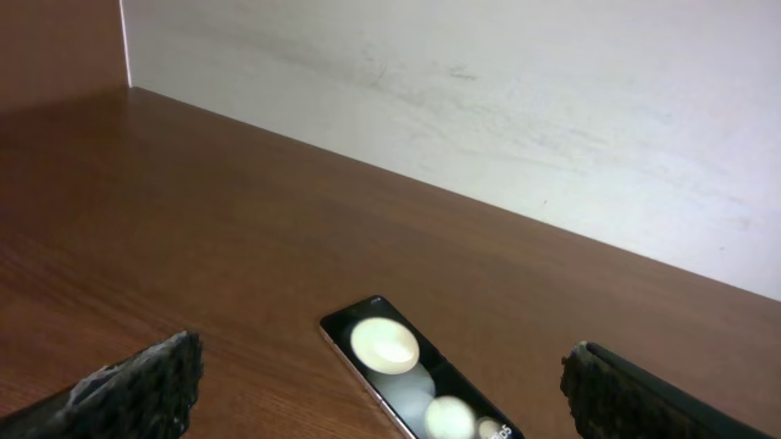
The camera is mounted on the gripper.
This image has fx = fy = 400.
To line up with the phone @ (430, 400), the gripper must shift right.
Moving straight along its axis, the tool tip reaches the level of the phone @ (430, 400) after 127 millimeters.
